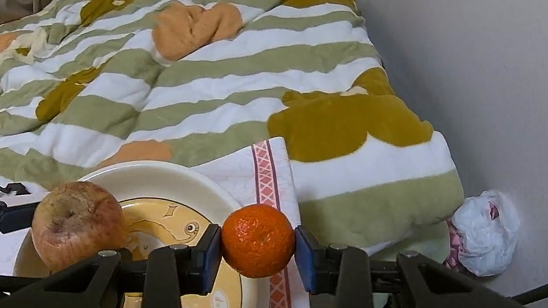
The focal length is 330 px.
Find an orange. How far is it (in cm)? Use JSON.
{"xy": [257, 234], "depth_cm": 13.0}
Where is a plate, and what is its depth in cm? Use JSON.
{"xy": [169, 204], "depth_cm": 25.7}
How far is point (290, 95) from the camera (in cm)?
55.7
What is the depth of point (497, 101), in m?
0.48
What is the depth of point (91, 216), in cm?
19.2
